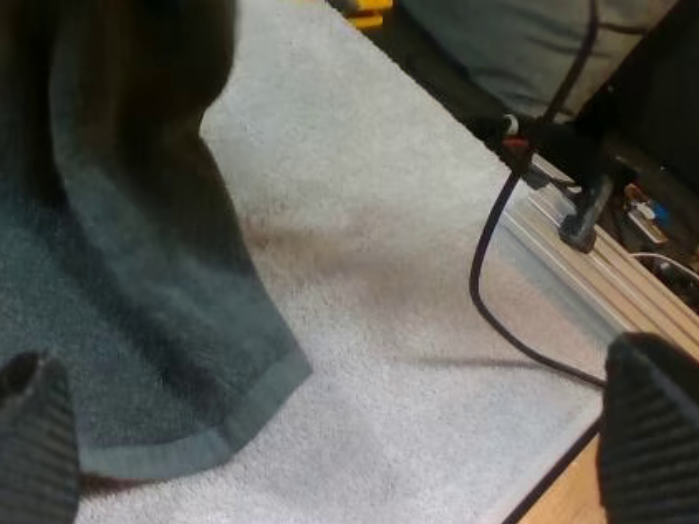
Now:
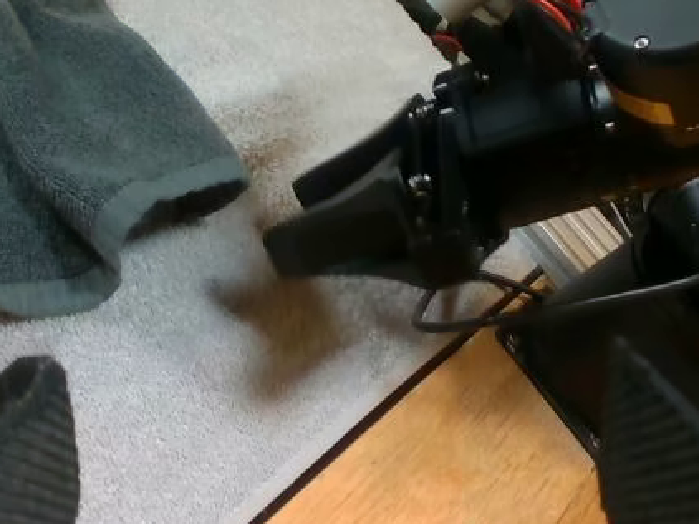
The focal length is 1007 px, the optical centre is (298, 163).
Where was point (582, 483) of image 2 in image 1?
out of view
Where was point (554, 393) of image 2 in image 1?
hidden
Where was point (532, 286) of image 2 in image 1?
hidden
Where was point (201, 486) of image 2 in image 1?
out of view
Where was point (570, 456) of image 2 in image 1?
out of view
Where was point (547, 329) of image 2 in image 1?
hidden
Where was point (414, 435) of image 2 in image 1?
out of view
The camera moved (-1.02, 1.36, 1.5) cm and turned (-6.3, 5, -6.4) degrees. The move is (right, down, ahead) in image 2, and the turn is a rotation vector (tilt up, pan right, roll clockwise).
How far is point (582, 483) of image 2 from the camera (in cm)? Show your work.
Same point in image 1: out of view, so can't triangulate
Depth: about 44.2 cm
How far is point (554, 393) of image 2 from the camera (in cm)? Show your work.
Same point in image 1: hidden, so can't triangulate
Depth: about 46.9 cm
